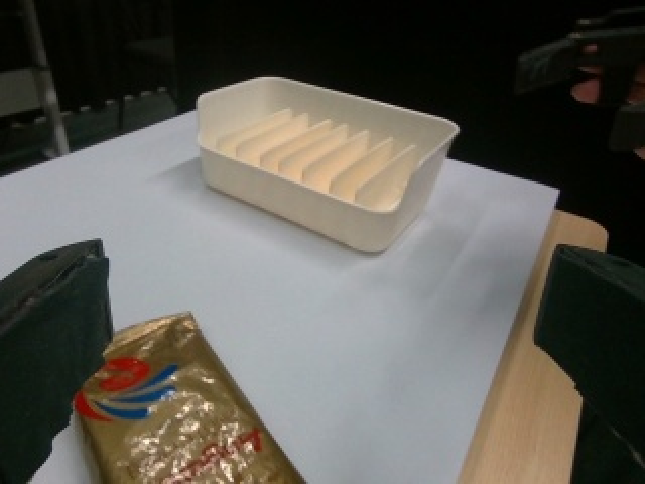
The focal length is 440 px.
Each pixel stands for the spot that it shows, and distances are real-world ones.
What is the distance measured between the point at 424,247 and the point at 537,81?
166mm

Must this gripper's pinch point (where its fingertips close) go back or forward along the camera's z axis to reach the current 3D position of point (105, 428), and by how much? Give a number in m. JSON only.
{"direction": "forward", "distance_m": 0.091}

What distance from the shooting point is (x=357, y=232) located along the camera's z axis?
1.241 ft

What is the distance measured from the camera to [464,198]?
0.50 metres

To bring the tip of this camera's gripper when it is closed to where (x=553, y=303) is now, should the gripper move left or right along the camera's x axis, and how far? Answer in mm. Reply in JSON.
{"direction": "right", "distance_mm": 45}

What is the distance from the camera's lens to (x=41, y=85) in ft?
5.07

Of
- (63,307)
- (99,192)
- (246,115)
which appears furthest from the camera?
(246,115)

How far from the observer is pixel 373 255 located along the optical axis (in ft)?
1.30

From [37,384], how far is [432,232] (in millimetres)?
406

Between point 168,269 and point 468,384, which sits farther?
point 168,269

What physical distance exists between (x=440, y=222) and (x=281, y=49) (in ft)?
2.37

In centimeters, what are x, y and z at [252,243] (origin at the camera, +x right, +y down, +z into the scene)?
(-6.3, 0.1, 39.0)

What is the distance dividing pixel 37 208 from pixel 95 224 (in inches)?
2.72

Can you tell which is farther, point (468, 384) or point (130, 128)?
point (130, 128)

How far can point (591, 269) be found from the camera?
0.261 ft

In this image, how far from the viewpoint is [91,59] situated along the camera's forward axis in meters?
2.18

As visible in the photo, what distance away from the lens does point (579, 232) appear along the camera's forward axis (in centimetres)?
50.3

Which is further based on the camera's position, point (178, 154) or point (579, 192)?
point (579, 192)

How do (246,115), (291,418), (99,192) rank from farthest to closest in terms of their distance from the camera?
(246,115) > (99,192) > (291,418)

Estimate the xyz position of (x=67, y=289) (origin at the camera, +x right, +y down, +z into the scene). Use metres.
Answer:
(-0.042, 0.008, 0.068)

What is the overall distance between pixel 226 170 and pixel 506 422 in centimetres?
31.2

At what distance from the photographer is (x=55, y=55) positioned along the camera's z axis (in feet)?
6.71

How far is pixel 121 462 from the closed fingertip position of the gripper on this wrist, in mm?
154

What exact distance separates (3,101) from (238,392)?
1.77m

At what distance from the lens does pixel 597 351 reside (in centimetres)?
7.7

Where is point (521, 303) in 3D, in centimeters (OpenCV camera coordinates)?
(16.7, 5.2, 38.6)

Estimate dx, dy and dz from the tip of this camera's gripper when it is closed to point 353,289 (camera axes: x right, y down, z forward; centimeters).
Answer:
(2.5, 3.0, 24.1)
